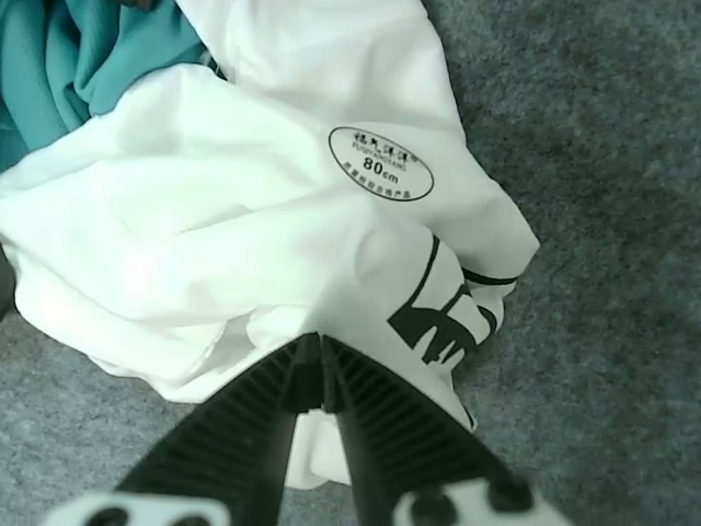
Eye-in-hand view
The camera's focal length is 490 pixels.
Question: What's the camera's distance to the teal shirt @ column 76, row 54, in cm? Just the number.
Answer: 13.9

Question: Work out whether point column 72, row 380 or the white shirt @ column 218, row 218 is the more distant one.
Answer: point column 72, row 380

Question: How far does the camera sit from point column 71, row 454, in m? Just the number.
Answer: 0.220

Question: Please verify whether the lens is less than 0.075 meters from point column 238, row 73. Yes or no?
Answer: No.

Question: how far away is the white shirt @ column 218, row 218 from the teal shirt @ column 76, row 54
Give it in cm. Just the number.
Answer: 6.1

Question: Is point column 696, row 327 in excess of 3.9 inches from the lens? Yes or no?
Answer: Yes.

